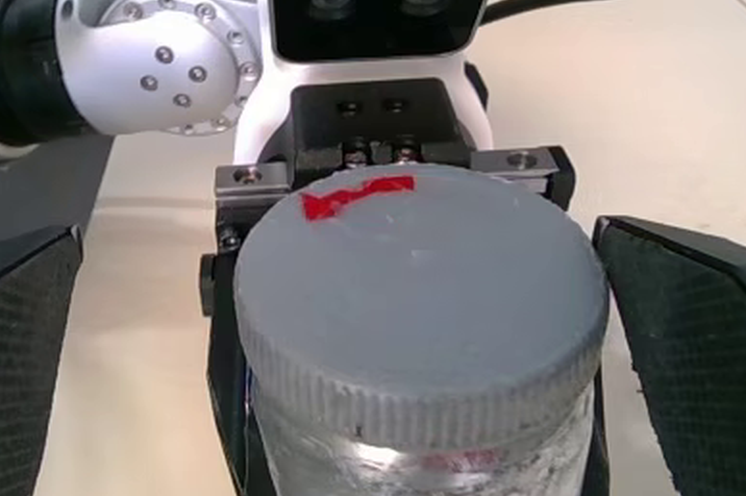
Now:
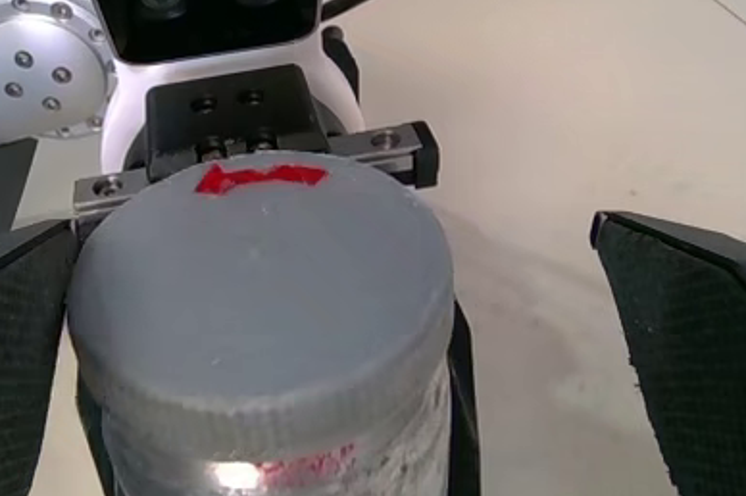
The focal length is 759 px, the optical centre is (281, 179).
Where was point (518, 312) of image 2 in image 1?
hidden
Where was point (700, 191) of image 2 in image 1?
out of view
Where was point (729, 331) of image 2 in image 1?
on the gripper
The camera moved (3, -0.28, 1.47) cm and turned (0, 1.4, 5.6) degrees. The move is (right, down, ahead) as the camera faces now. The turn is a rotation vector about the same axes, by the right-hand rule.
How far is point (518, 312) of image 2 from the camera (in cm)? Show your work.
In image 1: hidden, so can't triangulate
Depth: about 28.4 cm
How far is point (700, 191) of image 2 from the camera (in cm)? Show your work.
In image 1: out of view, so can't triangulate
Depth: about 31.6 cm
